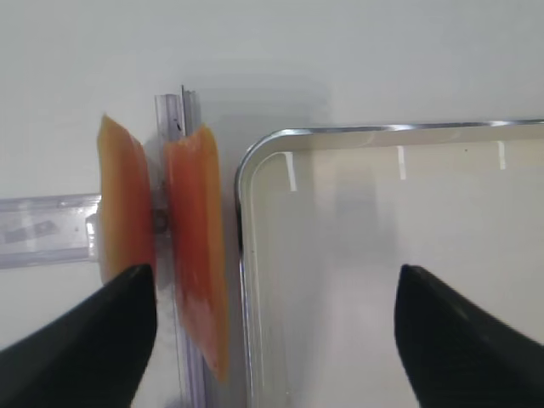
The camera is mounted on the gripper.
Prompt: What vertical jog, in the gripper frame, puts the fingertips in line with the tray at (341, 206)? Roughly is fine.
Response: Down: 3 cm

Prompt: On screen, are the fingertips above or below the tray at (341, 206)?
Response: Below

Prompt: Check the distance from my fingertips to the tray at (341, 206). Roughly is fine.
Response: Around 13 cm

